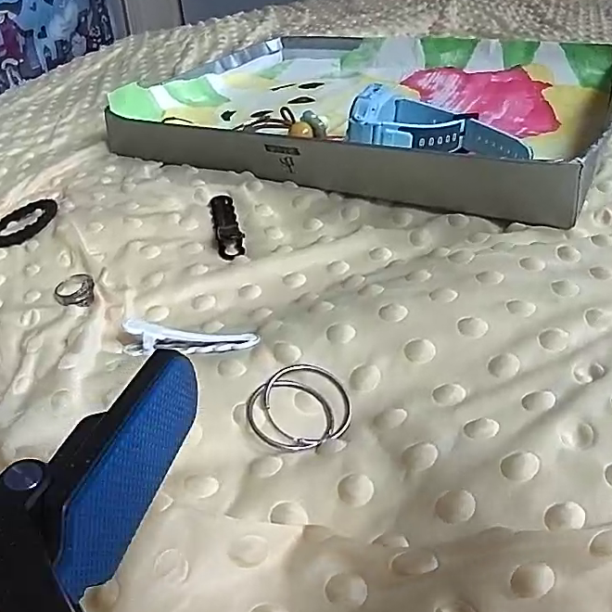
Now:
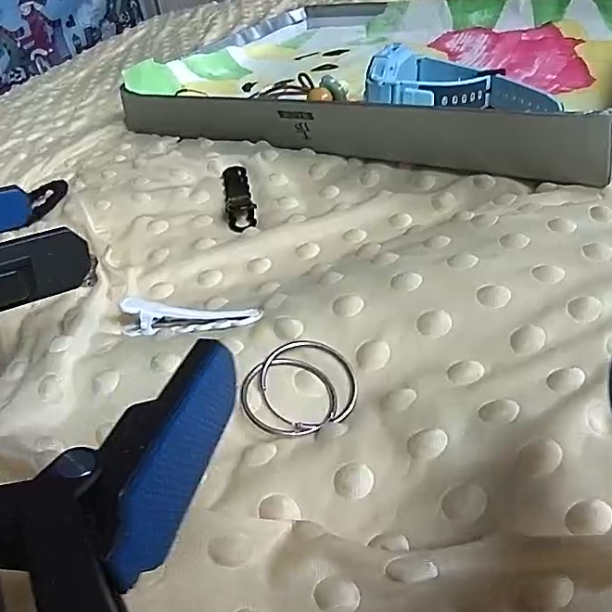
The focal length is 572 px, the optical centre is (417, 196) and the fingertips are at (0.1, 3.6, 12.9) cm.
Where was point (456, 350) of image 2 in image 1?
[441, 374]
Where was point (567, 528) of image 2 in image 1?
[546, 525]
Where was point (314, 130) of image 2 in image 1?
[299, 165]
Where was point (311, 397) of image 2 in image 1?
[310, 415]
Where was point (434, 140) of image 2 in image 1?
[412, 180]
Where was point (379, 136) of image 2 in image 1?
[360, 174]
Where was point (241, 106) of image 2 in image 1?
[227, 137]
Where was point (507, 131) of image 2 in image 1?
[482, 174]
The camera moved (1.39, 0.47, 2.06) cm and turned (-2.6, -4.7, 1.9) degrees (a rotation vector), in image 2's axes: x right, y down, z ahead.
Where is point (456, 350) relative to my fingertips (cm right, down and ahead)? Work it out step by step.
Match in image 1: (441, 374)
Lens distortion: small
With the camera's turn undone = (441, 374) rotated by (2.6, 4.7, -1.9) degrees = (493, 345)
Shift in x = 493 − 456 = 37 px
Pixels from centre = 493 − 417 = 76 px
Depth = (focal length × move right − pixels from centre × move ahead) ÷ shift = (572 × 1.39 − 76 × 2.06) ÷ 37 = (795.08 − 156.56) ÷ 37 = 638.52 ÷ 37 = 17.3 cm
Right of the camera = (x − centre x) × depth ÷ focal length = (456 − 417) × 17.3 ÷ 572 = 1.2 cm
Down from the camera = (y − centre y) × depth ÷ focal length = (350 − 196) × 17.3 ÷ 572 = 4.7 cm
From the fingertips = (right, down, depth) − fingertips = (1.2, 4.7, 17.3) − (0.1, 3.6, 12.9) = (1.1, 1.1, 4.4) cm
If I closed now, would that point be between the fingertips? no
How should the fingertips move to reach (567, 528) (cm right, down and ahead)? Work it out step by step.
Match in image 1: (546, 525)
Lens distortion: large, but it has little effect on this depth
With the camera's turn undone = (546, 525) rotated by (2.6, 4.7, -1.9) degrees = (603, 493)
Shift in x = 603 − 567 = 36 px
Pixels from centre = 603 − 417 = 186 px
Depth = (focal length × move right − pixels from centre × move ahead) ÷ shift = (572 × 1.39 − 186 × 2.06) ÷ 36 = (795.08 − 383.16) ÷ 36 = 411.92 ÷ 36 = 11.4 cm
Right of the camera ≈ 3.5 cm
Down from the camera ≈ 7.7 cm
From the fingertips = (right, down, depth) − fingertips = (3.5, 7.7, 11.4) − (0.1, 3.6, 12.9) = (3.4, 4.1, -1.5) cm
If I closed now, would that point be between the fingertips? no
